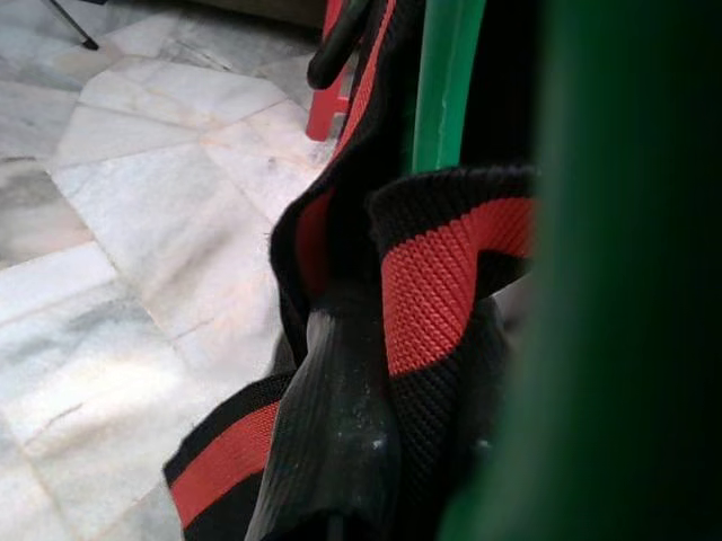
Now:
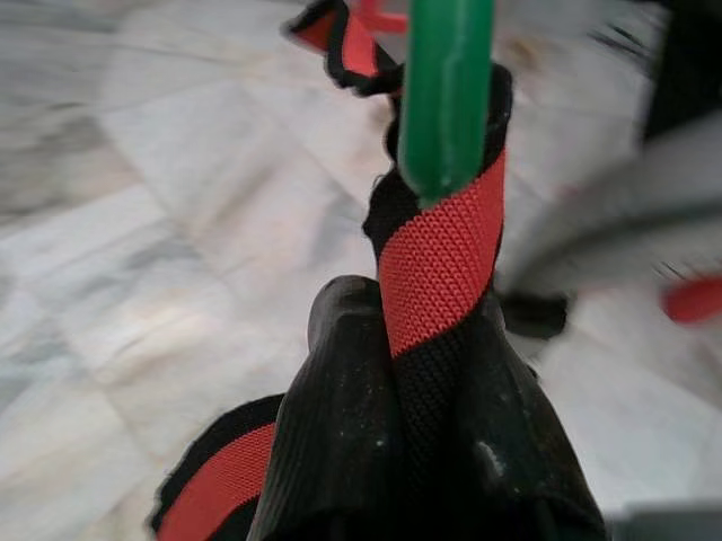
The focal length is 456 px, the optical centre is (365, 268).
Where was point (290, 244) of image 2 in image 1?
[244, 309]
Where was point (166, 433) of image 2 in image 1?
[98, 511]
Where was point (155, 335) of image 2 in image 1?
[95, 402]
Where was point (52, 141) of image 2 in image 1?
[0, 194]
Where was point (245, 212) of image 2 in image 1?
[199, 276]
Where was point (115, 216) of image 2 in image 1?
[62, 275]
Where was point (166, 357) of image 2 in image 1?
[105, 427]
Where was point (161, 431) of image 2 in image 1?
[93, 509]
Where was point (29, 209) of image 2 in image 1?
out of view
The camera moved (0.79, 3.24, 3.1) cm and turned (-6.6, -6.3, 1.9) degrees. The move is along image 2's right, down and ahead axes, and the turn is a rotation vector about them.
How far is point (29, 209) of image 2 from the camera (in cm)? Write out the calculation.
Same point in image 1: out of view, so can't triangulate
Depth ~ 92.0 cm
